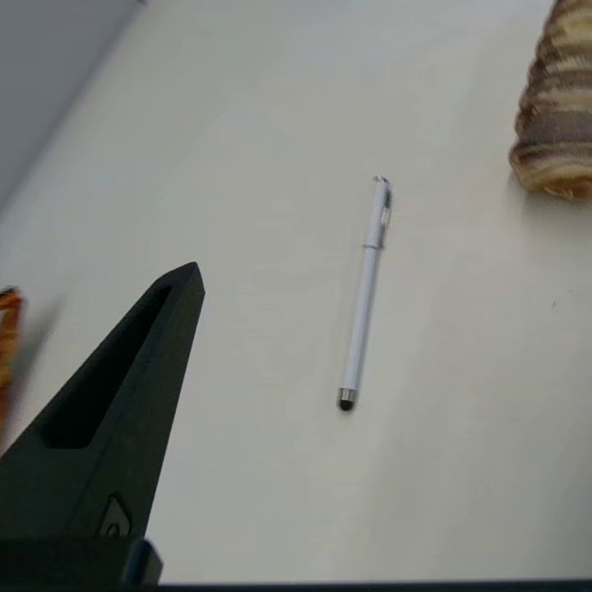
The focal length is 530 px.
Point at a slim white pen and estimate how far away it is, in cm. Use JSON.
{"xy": [381, 200], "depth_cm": 31.8}
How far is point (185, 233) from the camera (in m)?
0.34
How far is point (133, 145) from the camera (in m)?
0.38
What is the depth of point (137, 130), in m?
0.38
